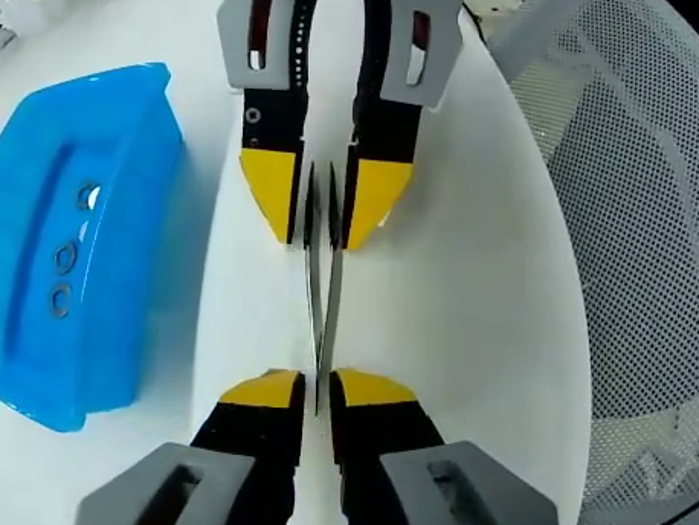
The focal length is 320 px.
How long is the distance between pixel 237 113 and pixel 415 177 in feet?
0.37

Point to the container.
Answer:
[20,272]

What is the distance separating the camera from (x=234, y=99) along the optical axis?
0.575ft

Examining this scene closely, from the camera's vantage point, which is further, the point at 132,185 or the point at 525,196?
the point at 525,196

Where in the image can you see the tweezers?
(333, 301)

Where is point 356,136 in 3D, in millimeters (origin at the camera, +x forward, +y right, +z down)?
(109, 3, -45)

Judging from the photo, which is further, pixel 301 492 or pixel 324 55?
pixel 324 55

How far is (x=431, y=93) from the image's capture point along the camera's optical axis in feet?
0.32

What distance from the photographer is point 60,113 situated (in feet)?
0.40

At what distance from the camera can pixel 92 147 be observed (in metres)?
0.15

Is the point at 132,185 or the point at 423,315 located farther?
the point at 423,315

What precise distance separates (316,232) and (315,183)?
2.7cm

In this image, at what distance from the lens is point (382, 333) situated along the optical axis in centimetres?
14.0

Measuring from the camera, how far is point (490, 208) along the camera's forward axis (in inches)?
6.60

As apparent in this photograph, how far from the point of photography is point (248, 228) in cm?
14.8

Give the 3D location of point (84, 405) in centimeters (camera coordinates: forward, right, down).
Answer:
(7.2, -8.5, 5.2)

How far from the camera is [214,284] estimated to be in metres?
0.14

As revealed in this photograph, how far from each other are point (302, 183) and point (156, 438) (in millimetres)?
146

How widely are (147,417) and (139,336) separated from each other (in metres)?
0.04

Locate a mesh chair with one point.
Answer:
(644,241)
